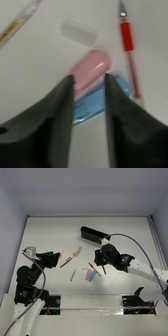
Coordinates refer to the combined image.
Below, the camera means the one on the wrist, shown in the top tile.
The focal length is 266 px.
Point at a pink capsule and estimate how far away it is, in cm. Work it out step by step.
Location: (89, 68)
Opposite edges: (78, 61), (97, 82)
Size in pixels = sqrt((97 - 78)^2 + (82 - 61)^2) = 28 px
True size ≈ 3.2 cm
Distance from the camera = focal length * true size / size in pixels = 266 * 3.2 / 28 = 30.4 cm
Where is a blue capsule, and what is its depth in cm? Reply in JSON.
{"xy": [87, 110], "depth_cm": 28.4}
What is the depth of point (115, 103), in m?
0.103
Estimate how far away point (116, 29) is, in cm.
28.2
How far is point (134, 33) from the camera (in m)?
0.277
